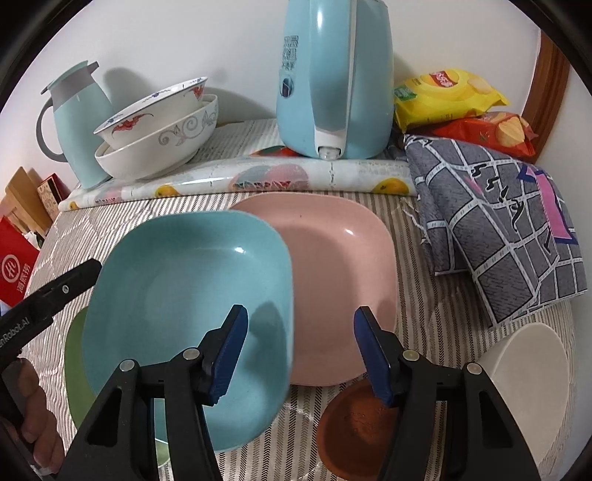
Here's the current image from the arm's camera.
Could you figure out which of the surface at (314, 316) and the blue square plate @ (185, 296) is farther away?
the surface at (314, 316)
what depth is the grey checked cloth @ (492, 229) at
11.8 cm
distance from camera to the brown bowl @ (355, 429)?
11.2 cm
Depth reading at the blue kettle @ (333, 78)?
12.3 cm
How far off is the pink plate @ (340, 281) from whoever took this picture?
17.5 cm
